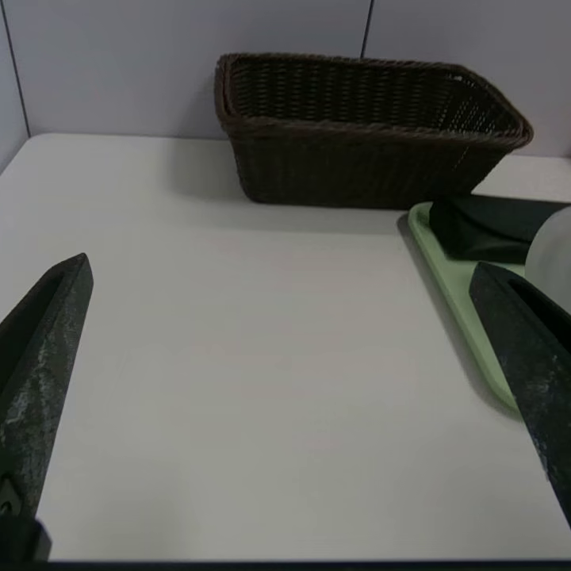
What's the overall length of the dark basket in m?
0.271
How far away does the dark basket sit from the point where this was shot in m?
0.439
